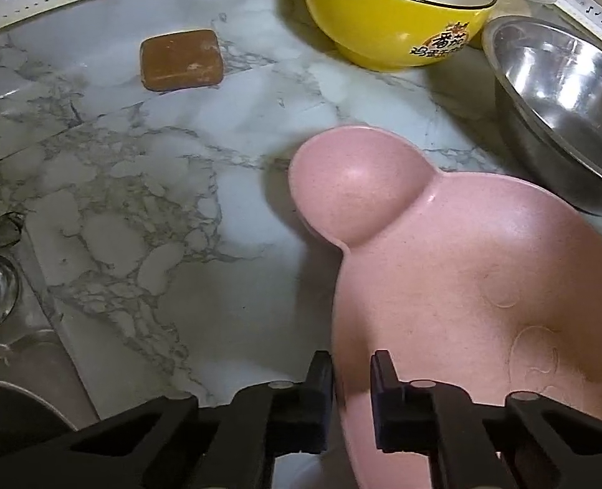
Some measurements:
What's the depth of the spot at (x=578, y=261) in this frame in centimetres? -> 20.2 cm or so.
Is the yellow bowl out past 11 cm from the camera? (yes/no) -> Yes.
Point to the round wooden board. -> The camera can't see the round wooden board from here.
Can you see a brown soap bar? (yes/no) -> Yes.
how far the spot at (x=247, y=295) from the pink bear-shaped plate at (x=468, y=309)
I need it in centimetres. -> It comes to 9.9 cm.
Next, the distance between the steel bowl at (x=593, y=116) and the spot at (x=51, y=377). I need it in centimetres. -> About 38.9 cm.
